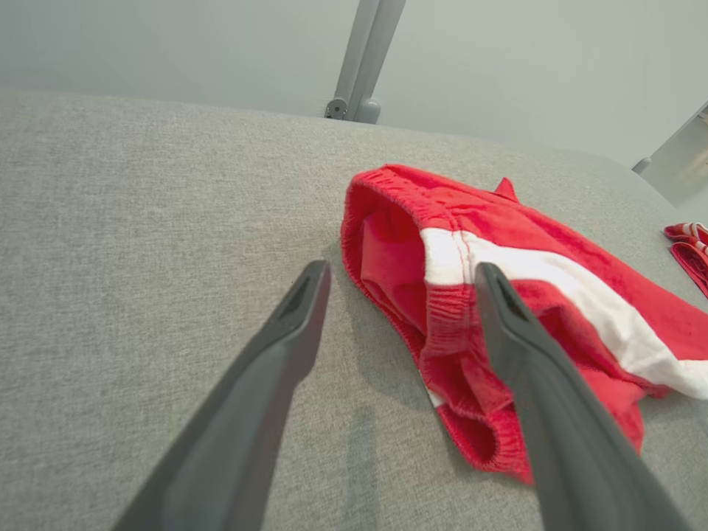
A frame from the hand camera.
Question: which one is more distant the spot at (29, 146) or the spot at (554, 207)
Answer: The spot at (554, 207) is the farther one.

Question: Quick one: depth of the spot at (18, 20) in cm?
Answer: Approximately 42.4 centimeters.

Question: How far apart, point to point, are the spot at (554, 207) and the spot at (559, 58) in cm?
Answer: Straight line: 52.4 centimeters.

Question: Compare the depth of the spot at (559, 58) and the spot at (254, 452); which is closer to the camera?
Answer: the spot at (254, 452)

